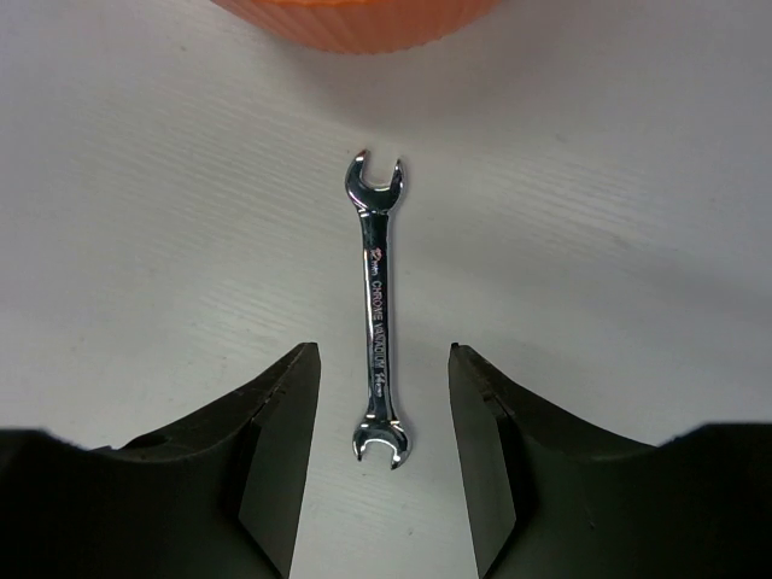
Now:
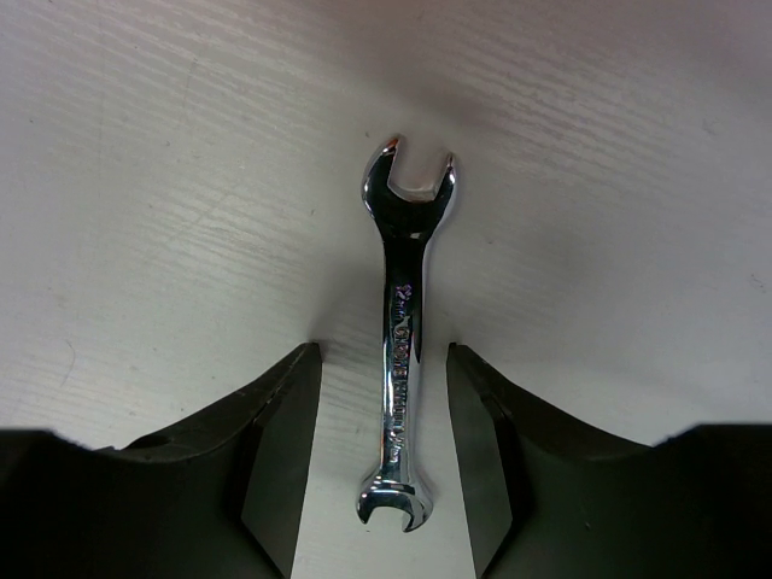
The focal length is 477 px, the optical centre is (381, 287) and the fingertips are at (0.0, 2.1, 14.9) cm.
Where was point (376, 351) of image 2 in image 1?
[361, 303]
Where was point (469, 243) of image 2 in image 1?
[417, 220]
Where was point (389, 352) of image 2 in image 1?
[369, 301]
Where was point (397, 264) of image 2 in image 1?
[370, 233]
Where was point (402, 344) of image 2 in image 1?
[377, 294]
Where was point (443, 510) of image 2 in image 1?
[423, 450]
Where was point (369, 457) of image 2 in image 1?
[361, 397]
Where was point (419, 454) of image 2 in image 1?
[399, 393]
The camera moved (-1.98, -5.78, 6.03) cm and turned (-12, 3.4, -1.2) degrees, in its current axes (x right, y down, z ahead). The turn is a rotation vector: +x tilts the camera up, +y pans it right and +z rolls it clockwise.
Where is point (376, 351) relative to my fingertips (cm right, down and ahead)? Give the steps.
Same point in image 1: (361, 303)
Lens distortion: small
With the camera's turn undone = (361, 303) rotated by (12, -3.4, 1.2) degrees = (333, 201)
Parallax in y = 201 − 351 = -150 px
Pixels from centre = 201 − 287 = -86 px
Depth = (focal length × move down − pixels from centre × move ahead) ÷ parallax = (477 × (-5.78) − (-86) × 6.03) ÷ (-150) = (-2757.06 − (-518.58)) ÷ (-150) = -2238.48 ÷ (-150) = 14.9 cm
Right of the camera = (x − centre x) × depth ÷ focal length = (376 − 381) × 14.9 ÷ 477 = -0.2 cm
Down from the camera = (y − centre y) × depth ÷ focal length = (351 − 287) × 14.9 ÷ 477 = 2.0 cm
Offset = (right, down, depth) − fingertips = (-0.2, 2.0, 14.9) − (0.0, 2.1, 14.9) = (-0.2, -0.1, 0.0) cm
Would closing now pinch that exact spot? yes
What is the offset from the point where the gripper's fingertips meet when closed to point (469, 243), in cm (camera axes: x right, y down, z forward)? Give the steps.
Same point in image 1: (417, 220)
Lens distortion: small
With the camera's turn undone = (417, 220) rotated by (12, -3.4, 1.2) degrees = (392, 114)
Parallax in y = 114 − 243 = -129 px
Pixels from centre = 114 − 287 = -173 px
Depth = (focal length × move down − pixels from centre × move ahead) ÷ parallax = (477 × (-5.78) − (-173) × 6.03) ÷ (-129) = (-2757.06 − (-1043.19)) ÷ (-129) = -1713.87 ÷ (-129) = 13.3 cm
Right of the camera = (x − centre x) × depth ÷ focal length = (469 − 381) × 13.3 ÷ 477 = 2.5 cm
Down from the camera = (y − centre y) × depth ÷ focal length = (243 − 287) × 13.3 ÷ 477 = -1.2 cm
Offset = (right, down, depth) − fingertips = (2.5, -1.2, 13.3) − (0.0, 2.1, 14.9) = (2.5, -3.3, -1.6) cm
Would closing now pinch that exact spot? no
